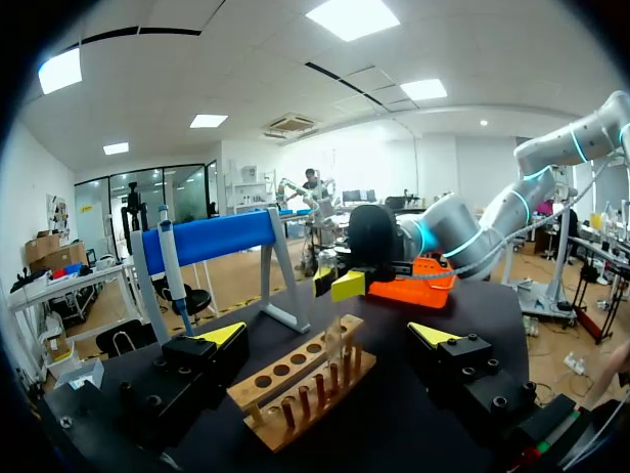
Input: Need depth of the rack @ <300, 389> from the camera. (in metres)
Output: ~0.217 metres.
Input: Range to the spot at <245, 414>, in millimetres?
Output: ~230 millimetres.
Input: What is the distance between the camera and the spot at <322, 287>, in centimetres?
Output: ~23.5 centimetres.
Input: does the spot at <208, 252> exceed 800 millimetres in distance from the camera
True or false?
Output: False.
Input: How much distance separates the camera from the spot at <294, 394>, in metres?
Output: ~0.262 metres.
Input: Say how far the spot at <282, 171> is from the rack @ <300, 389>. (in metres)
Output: ~5.754 metres.
